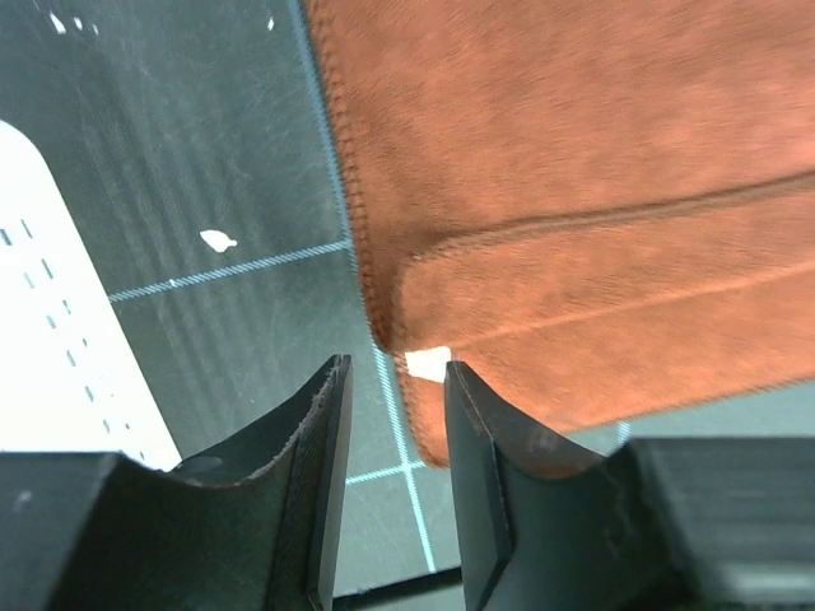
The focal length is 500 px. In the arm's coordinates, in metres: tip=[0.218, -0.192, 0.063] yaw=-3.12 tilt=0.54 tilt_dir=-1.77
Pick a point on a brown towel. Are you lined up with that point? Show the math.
Brown towel: at (581, 177)
Going straight down, the gripper lands at: (385, 325)
Offset right in the image ≈ 0.071 m
Offset up in the image ≈ 0.051 m
Image right, in the arm's axes = (cos(yaw), sin(yaw)) = (cos(-3.12), sin(-3.12)) = (-1.000, -0.022)
Image up, in the arm's axes = (-sin(yaw), cos(yaw)) = (0.022, -1.000)
Move = offset right × image right + offset up × image up = 0.071 × (-1.000, -0.022) + 0.051 × (0.022, -1.000) = (-0.070, -0.053) m
New position = tip + move = (0.218, -0.192) + (-0.070, -0.053) = (0.148, -0.245) m
Length of the move = √((-0.070)² + (-0.053)²) = 0.088 m
Lined up (within 0.02 m)? 0.088 ≥ 0.02, so no
